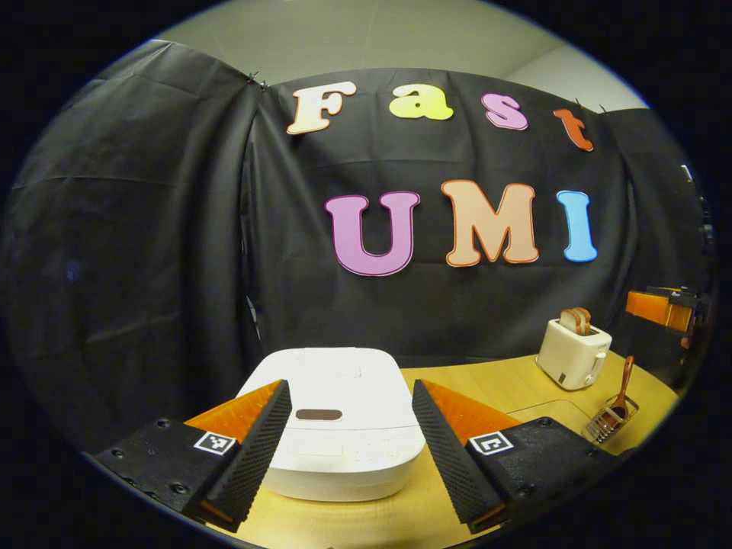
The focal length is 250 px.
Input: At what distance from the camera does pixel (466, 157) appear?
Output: 25.1in
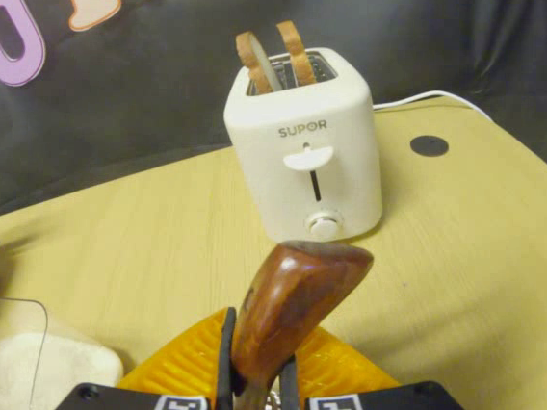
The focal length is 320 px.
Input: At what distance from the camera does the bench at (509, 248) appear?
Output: 9.3in
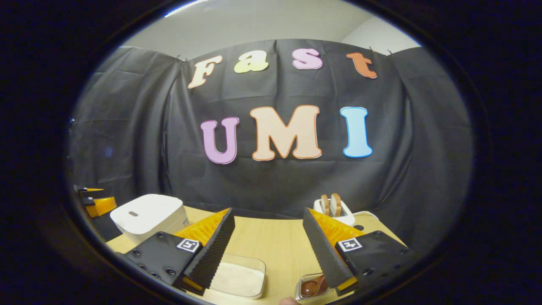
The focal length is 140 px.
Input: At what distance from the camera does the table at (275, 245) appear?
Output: 16.4in
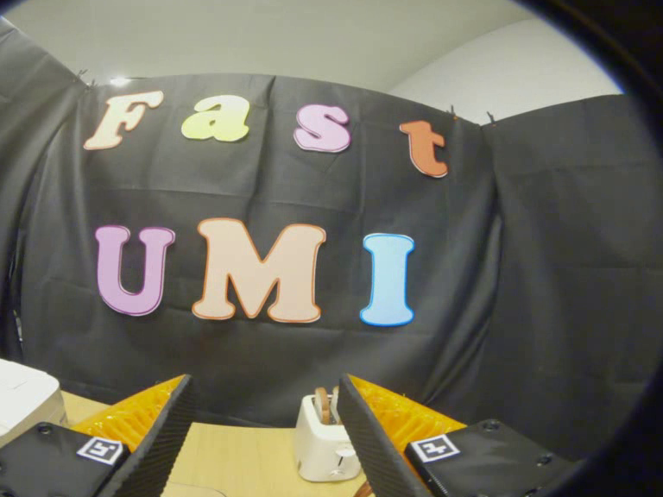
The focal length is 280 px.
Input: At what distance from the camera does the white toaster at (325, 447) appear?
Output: 14.6in
